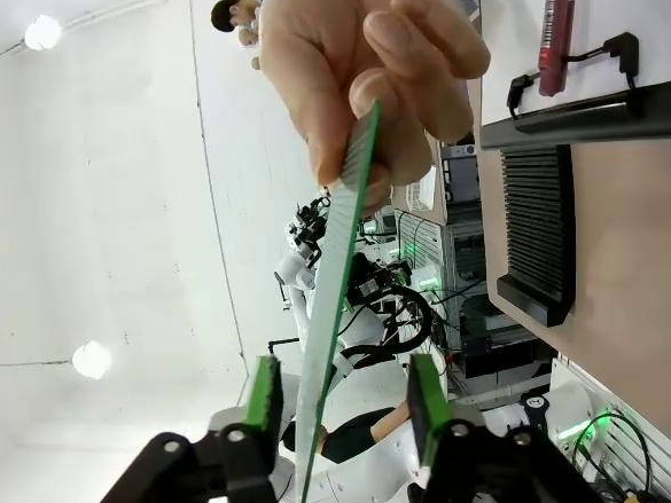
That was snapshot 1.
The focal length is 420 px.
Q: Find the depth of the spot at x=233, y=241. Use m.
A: The camera sees the spot at x=233, y=241 at a depth of 4.92 meters.
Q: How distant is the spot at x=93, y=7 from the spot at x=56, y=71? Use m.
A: The actual distance between the spot at x=56, y=71 and the spot at x=93, y=7 is close to 0.94 meters.
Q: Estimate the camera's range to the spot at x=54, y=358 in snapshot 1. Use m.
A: The scene depth at the spot at x=54, y=358 in snapshot 1 is 4.60 meters.
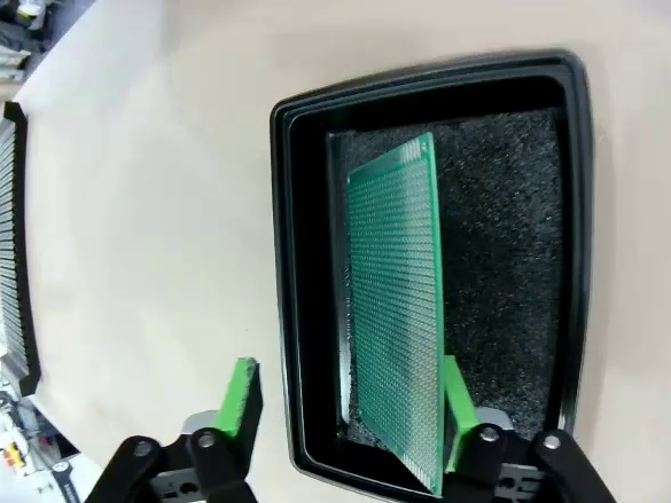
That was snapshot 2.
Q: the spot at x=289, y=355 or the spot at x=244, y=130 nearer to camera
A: Between the spot at x=289, y=355 and the spot at x=244, y=130, the one closer to the camera is the spot at x=289, y=355.
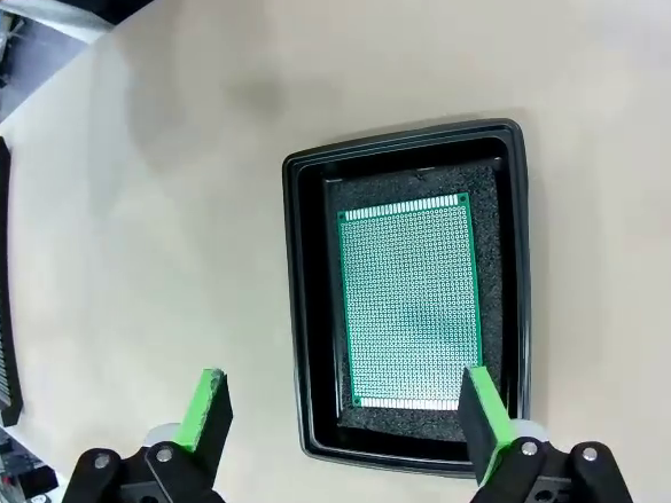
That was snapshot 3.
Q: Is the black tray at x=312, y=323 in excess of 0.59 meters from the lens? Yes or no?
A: No.
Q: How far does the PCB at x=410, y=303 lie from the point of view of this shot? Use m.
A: The PCB at x=410, y=303 sits 0.23 meters from the camera.
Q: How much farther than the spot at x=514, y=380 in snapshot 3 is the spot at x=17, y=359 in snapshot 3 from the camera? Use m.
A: From the camera, the spot at x=17, y=359 in snapshot 3 is more distant than the spot at x=514, y=380 in snapshot 3 by 0.31 meters.
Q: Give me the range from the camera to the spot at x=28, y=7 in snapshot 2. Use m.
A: From where the picture was taken, the spot at x=28, y=7 in snapshot 2 is about 2.41 meters away.
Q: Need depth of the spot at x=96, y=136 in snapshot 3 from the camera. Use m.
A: The camera is separated from the spot at x=96, y=136 in snapshot 3 by 0.39 meters.
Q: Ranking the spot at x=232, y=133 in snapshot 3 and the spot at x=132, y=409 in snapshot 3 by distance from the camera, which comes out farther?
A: Measured from the camera, the farther of the spot at x=232, y=133 in snapshot 3 and the spot at x=132, y=409 in snapshot 3 is the spot at x=132, y=409 in snapshot 3.
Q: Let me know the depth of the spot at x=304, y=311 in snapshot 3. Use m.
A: In camera coordinates, the spot at x=304, y=311 in snapshot 3 has a depth of 0.24 meters.
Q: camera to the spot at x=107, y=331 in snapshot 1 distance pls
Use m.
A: The distance between the lens and the spot at x=107, y=331 in snapshot 1 is 4.72 meters.
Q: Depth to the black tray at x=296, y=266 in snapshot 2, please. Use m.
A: From where the picture was taken, the black tray at x=296, y=266 in snapshot 2 is about 0.19 meters away.
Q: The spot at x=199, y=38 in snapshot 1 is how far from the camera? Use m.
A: Relative to the camera, the spot at x=199, y=38 in snapshot 1 sits at a depth of 4.25 meters.
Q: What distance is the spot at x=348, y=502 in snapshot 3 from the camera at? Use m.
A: The z-distance from the camera to the spot at x=348, y=502 in snapshot 3 is 0.26 meters.
